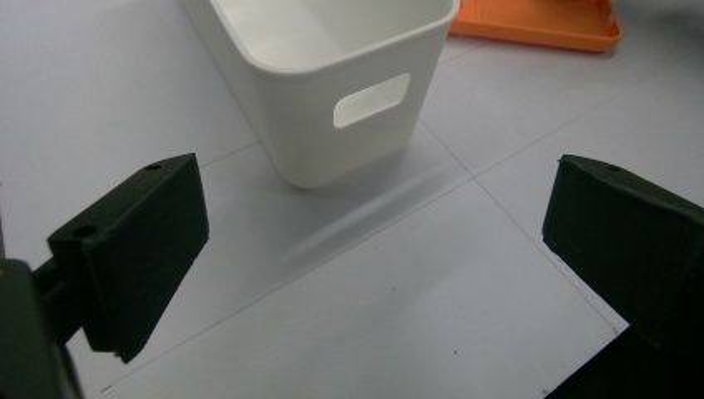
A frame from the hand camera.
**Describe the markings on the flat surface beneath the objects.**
Thin, straight crossing lines

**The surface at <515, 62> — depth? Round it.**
The depth is 11 in.

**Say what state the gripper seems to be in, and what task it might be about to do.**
Open, perhaps about to grasp something

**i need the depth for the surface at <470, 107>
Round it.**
It's roughly 10 in from the lens.

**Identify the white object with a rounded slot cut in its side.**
It is an open-topped storage bin with a handle hole.

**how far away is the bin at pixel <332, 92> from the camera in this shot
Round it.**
Looks like 6 in.

